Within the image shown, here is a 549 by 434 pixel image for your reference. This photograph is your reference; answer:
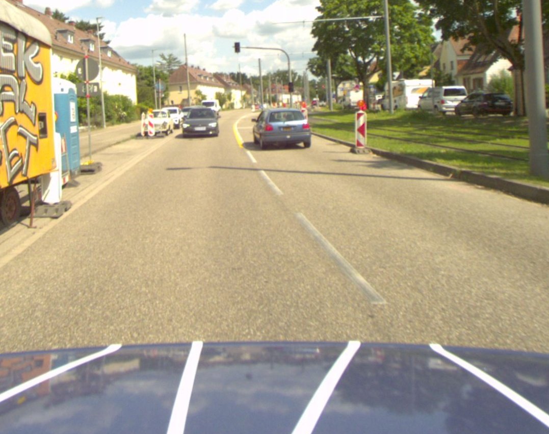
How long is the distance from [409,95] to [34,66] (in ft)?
118

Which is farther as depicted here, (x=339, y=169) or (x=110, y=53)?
(x=110, y=53)

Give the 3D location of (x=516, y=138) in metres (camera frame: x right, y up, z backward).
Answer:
(8.38, 2.91, -17.78)

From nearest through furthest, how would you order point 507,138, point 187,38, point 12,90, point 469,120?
point 12,90, point 507,138, point 469,120, point 187,38

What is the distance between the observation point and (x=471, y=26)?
26.1m

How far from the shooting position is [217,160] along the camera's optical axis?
14248 mm

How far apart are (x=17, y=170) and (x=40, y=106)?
1.20 metres

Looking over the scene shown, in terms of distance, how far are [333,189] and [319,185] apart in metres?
0.50

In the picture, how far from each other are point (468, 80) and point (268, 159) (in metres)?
52.7

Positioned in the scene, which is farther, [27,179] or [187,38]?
[187,38]

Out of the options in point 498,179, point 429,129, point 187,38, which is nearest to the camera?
point 498,179

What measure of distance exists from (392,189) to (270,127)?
19.1ft

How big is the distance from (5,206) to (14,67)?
179cm

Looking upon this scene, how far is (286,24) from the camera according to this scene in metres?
33.0

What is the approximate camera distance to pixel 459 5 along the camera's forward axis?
27.7 metres

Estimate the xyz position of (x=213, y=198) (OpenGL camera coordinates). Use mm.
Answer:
(-1147, 358, -8685)

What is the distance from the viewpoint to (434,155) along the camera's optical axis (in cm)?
1361

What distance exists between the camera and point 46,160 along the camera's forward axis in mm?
6087

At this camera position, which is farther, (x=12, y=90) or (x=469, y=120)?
(x=469, y=120)

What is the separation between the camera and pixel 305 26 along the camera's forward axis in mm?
33297

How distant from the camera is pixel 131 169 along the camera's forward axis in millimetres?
12300

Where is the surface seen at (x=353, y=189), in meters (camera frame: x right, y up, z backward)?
(1.45, 0.58, -9.36)

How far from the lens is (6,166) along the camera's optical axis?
473 centimetres
